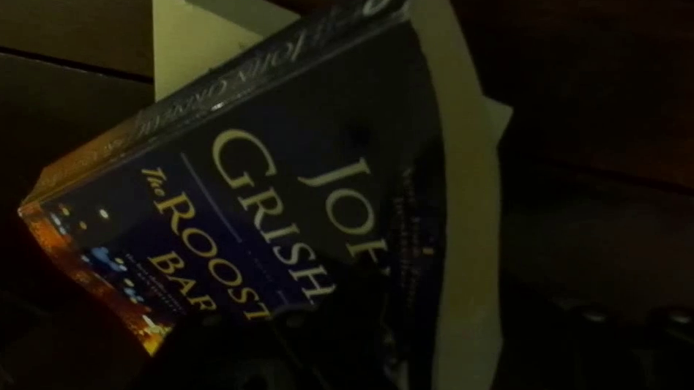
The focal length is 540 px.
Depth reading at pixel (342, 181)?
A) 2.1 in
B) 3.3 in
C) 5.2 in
C)
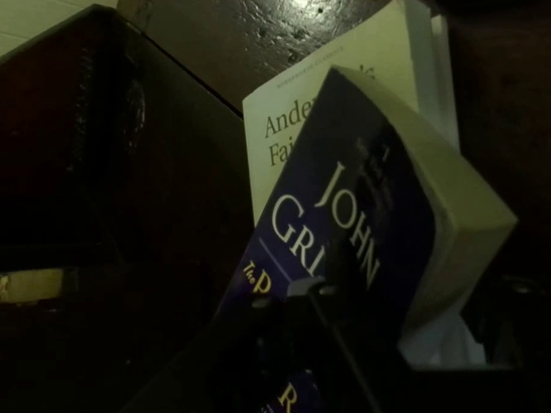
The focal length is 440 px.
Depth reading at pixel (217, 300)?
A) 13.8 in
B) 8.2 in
A)
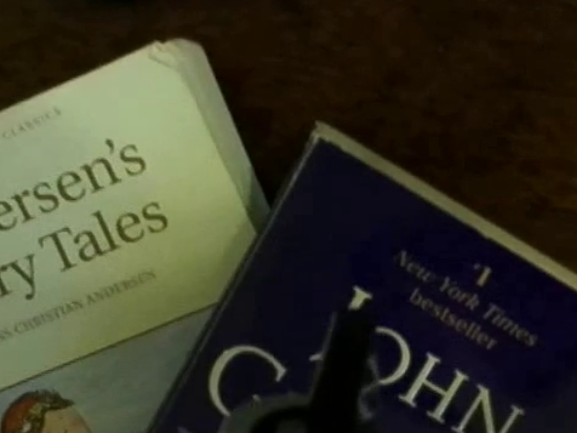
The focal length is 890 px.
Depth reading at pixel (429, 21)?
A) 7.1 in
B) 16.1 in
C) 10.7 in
C)
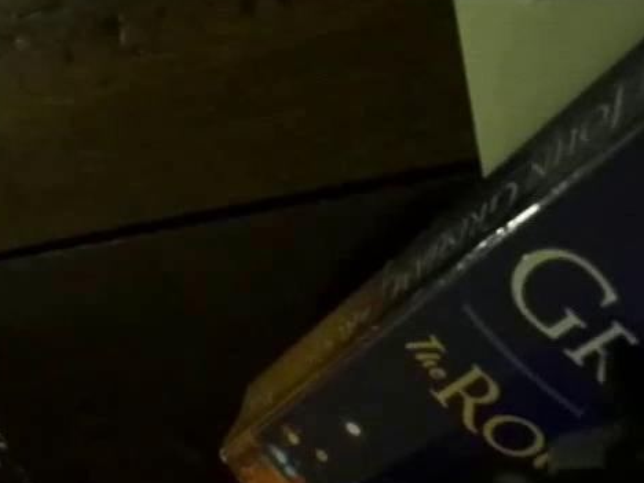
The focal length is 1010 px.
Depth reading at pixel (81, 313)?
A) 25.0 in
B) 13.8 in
B)
